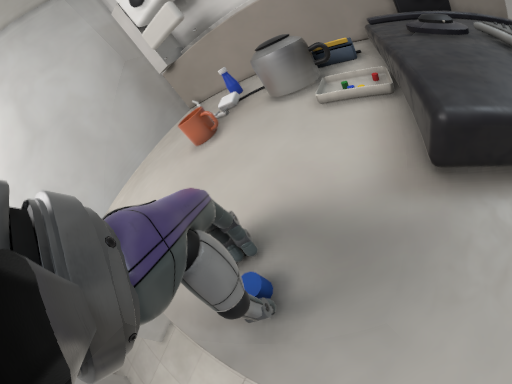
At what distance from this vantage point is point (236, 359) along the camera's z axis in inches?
5.01

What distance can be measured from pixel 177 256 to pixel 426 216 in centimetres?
18.6

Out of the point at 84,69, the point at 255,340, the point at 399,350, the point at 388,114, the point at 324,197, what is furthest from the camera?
the point at 84,69

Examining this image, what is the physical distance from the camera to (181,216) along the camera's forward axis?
0.086m

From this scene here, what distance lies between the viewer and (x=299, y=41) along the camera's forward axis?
0.346 m

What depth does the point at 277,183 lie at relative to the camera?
0.826 feet

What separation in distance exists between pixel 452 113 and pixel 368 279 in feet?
0.504

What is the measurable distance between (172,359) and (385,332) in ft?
5.106

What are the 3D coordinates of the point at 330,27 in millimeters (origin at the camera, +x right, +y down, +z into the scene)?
(296, -653, 532)

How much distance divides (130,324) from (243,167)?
295mm

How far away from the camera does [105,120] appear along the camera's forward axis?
0.886 metres

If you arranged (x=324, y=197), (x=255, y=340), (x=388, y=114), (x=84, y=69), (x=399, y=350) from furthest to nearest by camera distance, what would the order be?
(x=84, y=69), (x=388, y=114), (x=324, y=197), (x=255, y=340), (x=399, y=350)

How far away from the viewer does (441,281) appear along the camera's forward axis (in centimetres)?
8.5

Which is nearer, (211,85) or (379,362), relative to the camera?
(379,362)

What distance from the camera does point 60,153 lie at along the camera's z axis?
0.671 m

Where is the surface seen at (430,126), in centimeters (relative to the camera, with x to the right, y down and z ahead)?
(15.5, -5.8, 11.5)

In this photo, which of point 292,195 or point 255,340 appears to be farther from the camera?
point 292,195

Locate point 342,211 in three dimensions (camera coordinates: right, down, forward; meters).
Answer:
(0.084, 0.019, 0.175)

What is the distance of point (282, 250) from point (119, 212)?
153 millimetres

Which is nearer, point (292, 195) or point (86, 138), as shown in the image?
point (292, 195)

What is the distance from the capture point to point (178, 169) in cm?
49.8

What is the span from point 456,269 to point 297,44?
0.478 m

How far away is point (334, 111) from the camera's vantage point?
0.958ft
